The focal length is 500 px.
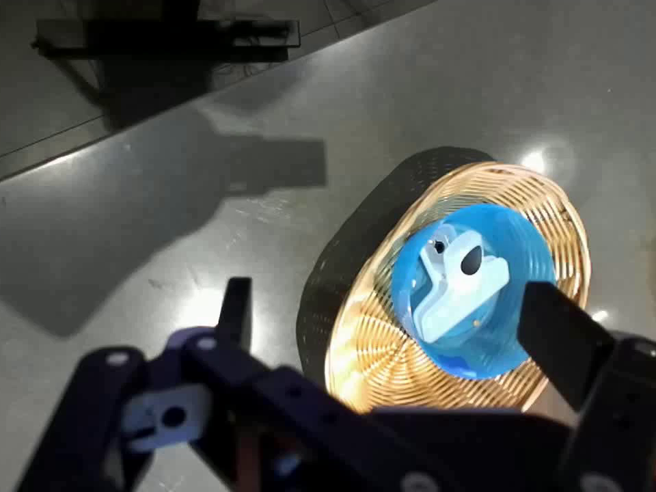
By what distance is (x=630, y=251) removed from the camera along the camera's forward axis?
0.453 metres

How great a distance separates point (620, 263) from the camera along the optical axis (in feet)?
1.477

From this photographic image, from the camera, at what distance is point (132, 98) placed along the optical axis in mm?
998

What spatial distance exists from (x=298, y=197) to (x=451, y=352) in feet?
0.534

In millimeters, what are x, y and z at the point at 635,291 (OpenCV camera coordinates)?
(268, 40, 457)

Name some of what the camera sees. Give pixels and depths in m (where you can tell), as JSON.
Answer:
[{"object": "blue bowl", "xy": [523, 273]}, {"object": "tabletop", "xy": [406, 83], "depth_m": 0.380}]

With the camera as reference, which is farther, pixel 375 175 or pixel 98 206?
pixel 375 175

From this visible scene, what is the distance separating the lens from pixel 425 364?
15.31 inches

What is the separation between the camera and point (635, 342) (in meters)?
0.123

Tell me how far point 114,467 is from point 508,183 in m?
0.329

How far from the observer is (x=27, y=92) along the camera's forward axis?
93.7 cm

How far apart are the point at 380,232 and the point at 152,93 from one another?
80.5cm

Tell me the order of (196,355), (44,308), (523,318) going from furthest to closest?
(44,308)
(523,318)
(196,355)

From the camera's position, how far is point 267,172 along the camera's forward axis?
0.350 metres

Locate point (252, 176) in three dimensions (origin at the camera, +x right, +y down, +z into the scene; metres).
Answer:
(-0.053, -0.049, 0.347)

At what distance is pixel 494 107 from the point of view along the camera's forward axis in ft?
1.327

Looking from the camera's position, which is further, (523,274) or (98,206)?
(523,274)

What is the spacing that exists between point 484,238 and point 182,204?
22.3 centimetres
